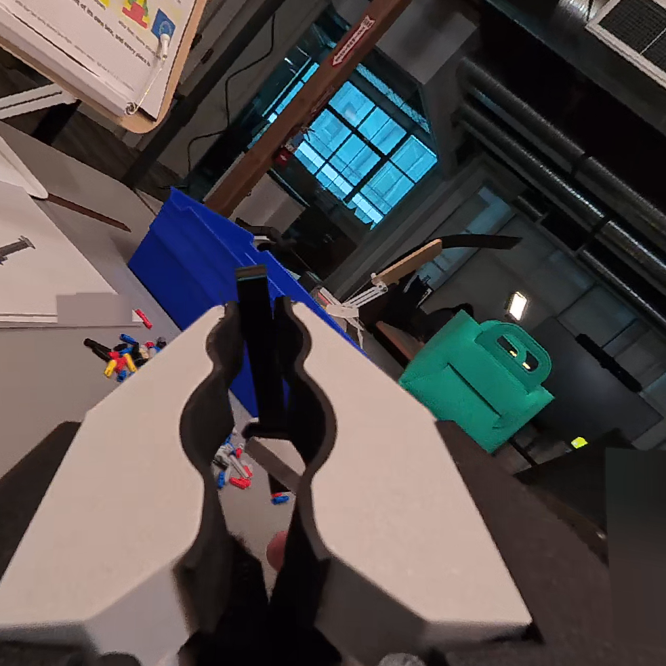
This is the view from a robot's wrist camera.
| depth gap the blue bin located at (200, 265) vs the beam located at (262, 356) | 432 millimeters |
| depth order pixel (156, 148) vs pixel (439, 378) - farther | pixel (439, 378) |
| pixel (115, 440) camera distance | 86 millimeters |
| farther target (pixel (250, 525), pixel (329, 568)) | pixel (250, 525) |
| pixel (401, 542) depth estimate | 74 millimeters |
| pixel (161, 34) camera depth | 564 millimeters |
